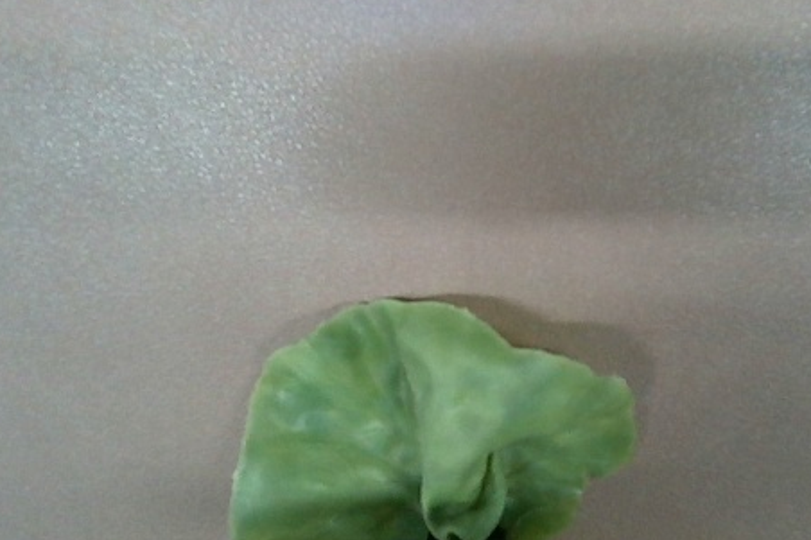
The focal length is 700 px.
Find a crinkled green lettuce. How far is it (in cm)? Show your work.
Position in the image: (402, 426)
Endpoints: (244, 441), (574, 511)
Apparent span = √((574 − 244)² + (511 − 441)²) = 337 px
True span ≈ 7.1 cm
Depth = focal length × true span ÷ apparent span = 700 × 7.1 ÷ 337 = 14.7 cm
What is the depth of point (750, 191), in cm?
13.8
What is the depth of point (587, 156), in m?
0.136
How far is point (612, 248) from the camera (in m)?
0.141
